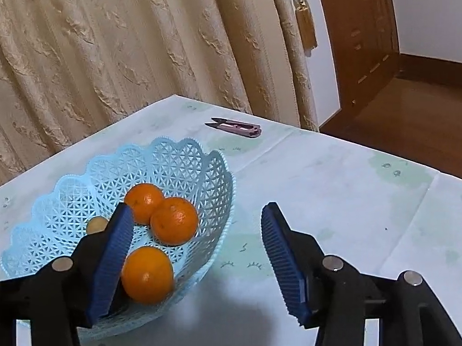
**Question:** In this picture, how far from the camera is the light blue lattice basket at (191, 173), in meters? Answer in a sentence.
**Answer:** The light blue lattice basket at (191, 173) sits 0.262 m from the camera.

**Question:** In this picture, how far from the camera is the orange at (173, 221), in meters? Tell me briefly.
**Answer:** The orange at (173, 221) sits 0.212 m from the camera.

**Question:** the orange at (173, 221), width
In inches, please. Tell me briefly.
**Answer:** The estimated width of the orange at (173, 221) is 1.6 in.

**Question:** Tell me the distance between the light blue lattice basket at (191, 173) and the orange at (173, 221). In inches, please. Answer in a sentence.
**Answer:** Taking depth into account, the light blue lattice basket at (191, 173) and the orange at (173, 221) are 2.4 in apart.

